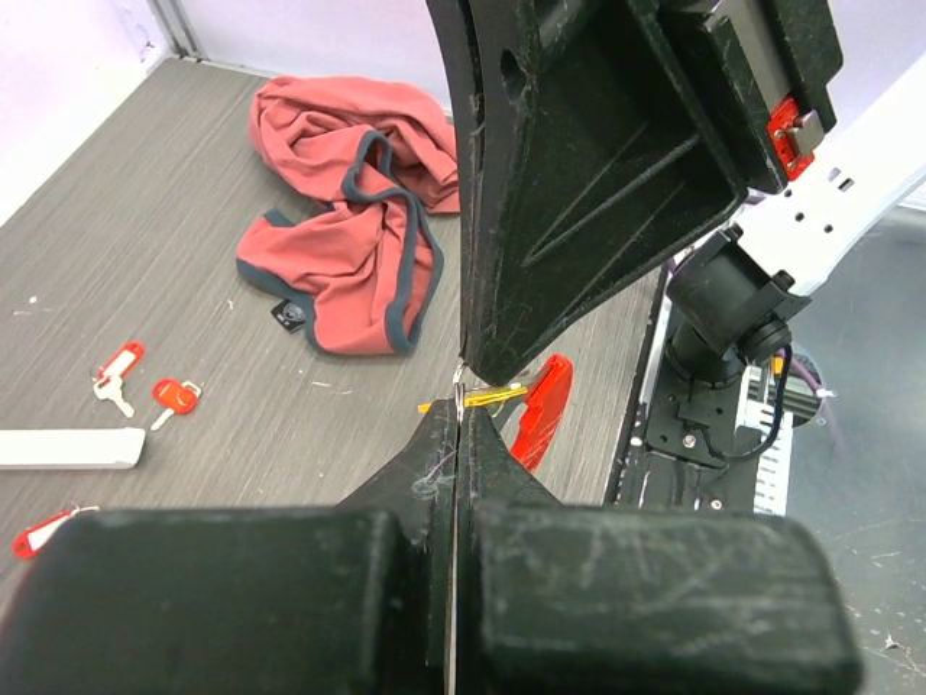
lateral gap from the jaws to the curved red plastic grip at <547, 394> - right 0.032 m
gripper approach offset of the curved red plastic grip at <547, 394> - 0.035 m
